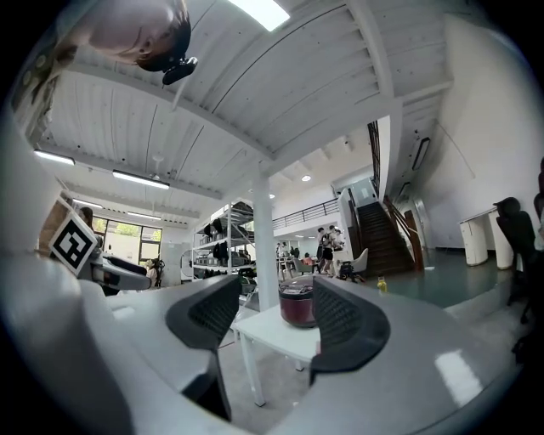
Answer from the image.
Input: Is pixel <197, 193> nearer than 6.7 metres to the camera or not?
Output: yep
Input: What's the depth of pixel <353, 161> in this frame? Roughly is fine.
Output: Maybe 630 centimetres.
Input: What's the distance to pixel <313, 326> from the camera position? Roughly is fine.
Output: That's 47 centimetres.
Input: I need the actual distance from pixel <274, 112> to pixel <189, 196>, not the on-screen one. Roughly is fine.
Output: About 318 centimetres.
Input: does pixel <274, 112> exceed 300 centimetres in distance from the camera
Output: nope
